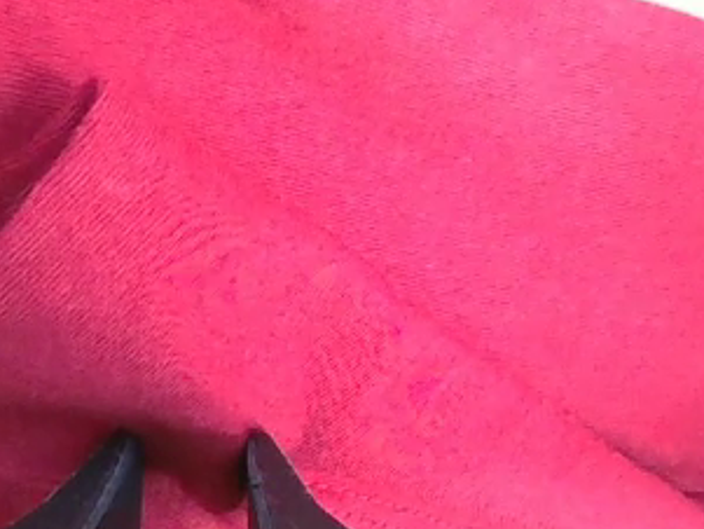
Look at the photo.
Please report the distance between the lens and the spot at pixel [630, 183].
I'd estimate 18.2 cm.
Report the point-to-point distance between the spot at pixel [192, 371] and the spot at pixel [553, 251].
Best guess: 7.5 cm.
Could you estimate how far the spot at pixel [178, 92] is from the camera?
Its depth is about 14.0 cm.
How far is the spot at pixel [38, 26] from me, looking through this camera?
Somewhere near 12.7 cm.
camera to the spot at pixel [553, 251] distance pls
I'd say 17.9 cm.
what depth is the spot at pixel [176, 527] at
Approximately 15.4 cm.
